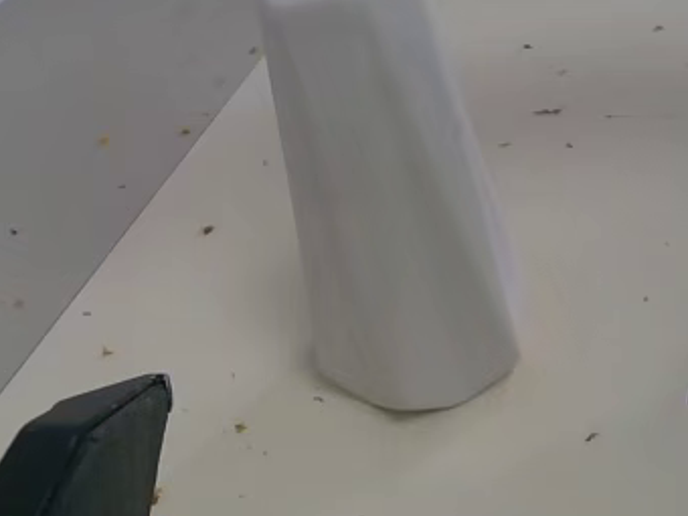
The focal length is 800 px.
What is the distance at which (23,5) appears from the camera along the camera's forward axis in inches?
33.55

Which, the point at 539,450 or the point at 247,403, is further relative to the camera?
the point at 247,403

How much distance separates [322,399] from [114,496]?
0.213 meters

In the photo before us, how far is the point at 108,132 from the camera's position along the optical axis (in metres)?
0.537

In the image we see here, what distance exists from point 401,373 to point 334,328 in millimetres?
26

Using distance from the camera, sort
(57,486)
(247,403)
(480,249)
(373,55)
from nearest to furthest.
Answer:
(57,486) < (373,55) < (480,249) < (247,403)

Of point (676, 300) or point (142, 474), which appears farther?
point (676, 300)

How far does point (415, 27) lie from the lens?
0.706 feet

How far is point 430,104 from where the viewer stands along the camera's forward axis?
223mm

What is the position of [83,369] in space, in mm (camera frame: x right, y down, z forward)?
(-112, 48, 341)

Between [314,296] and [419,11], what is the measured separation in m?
0.095

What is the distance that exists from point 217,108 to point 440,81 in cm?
31.8

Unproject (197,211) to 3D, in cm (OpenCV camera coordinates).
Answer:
(-7.7, -2.4, 42.7)

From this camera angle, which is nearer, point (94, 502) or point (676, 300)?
point (94, 502)

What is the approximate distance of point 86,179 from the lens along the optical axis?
491 mm

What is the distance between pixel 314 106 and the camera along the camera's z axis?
8.57 inches

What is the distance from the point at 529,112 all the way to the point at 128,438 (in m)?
0.365

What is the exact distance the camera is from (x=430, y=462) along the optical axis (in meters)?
0.255

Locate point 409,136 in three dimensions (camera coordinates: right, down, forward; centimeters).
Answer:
(1.8, -3.3, 22.2)

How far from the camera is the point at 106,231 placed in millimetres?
434

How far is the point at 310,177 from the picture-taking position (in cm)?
23.3

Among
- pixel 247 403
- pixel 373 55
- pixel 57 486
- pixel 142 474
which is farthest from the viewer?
pixel 247 403

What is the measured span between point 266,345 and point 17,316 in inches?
5.66
